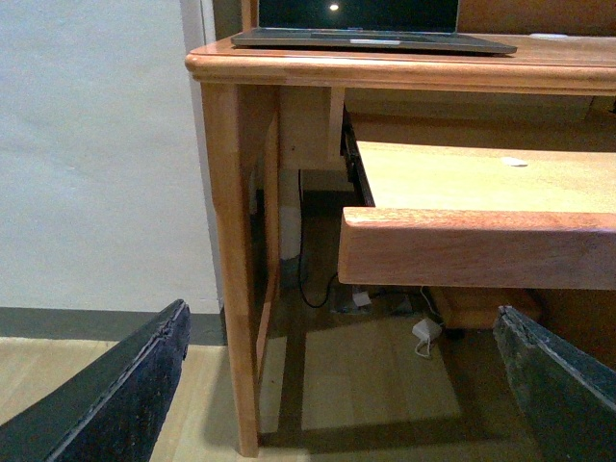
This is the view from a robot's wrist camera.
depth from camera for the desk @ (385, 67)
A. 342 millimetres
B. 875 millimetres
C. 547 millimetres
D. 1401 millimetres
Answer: A
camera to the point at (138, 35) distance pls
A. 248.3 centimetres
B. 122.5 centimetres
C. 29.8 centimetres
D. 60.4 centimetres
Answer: D
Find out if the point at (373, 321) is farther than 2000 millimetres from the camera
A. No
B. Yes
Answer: A
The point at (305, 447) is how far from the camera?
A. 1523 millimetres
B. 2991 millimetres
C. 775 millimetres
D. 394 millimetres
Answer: C
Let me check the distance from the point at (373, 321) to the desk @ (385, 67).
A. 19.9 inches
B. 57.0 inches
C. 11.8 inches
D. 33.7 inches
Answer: D
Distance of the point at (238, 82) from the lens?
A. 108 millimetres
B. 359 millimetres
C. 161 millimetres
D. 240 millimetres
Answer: B
